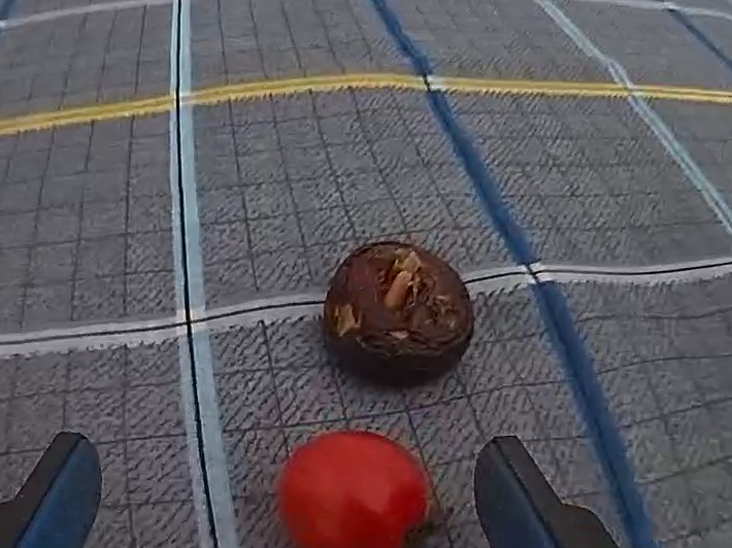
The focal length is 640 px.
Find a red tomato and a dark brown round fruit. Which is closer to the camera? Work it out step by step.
Red tomato: at (347, 494), depth: about 11.9 cm
Dark brown round fruit: at (394, 313), depth: about 15.5 cm
Comparison: 11.9 < 15.5
Closer to the camera: red tomato
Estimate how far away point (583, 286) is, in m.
0.182
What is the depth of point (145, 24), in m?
0.296
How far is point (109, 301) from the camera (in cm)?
18.1
